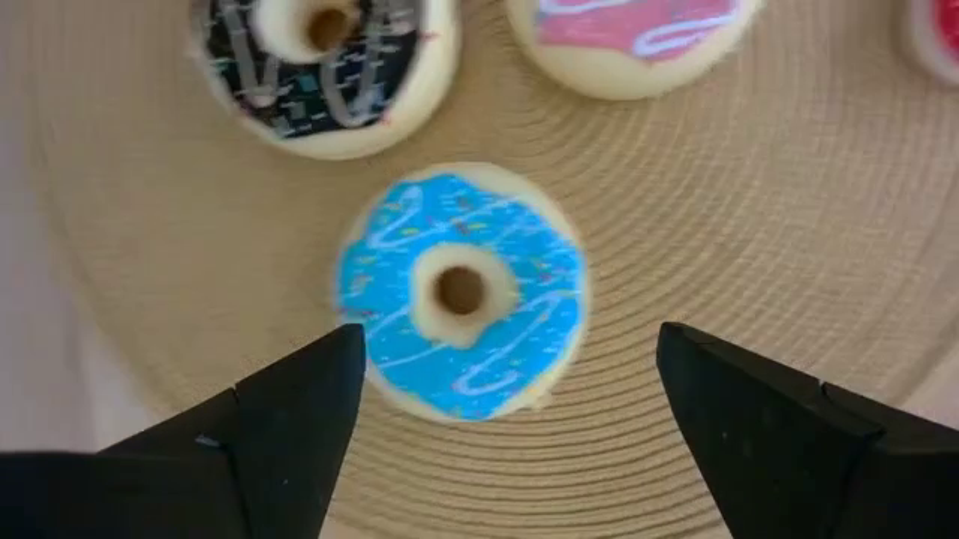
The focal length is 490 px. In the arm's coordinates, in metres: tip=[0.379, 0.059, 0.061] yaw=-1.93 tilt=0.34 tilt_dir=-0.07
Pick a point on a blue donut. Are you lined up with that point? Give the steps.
Blue donut: pixel (457, 292)
Where the gripper would land: (525, 328)
Gap right in the image ≈ -0.021 m
Gap up in the image ≈ 0.008 m
Image right, in the arm's axes = (cos(yaw), sin(yaw)) = (cos(-1.93), sin(-1.93)) = (-0.352, -0.936)
Image up, in the arm's axes = (-sin(yaw), cos(yaw)) = (0.936, -0.352)
Move = gap right × image right + gap up × image up = -0.021 × (-0.352, -0.936) + 0.008 × (0.936, -0.352) = (0.015, 0.017) m
New position = tip + move = (0.379, 0.059) + (0.015, 0.017) = (0.394, 0.076) m
Length of the move = √(0.015² + 0.017²) = 0.023 m
Lined up (within 0.02 m)? 0.023 ≥ 0.02, so no
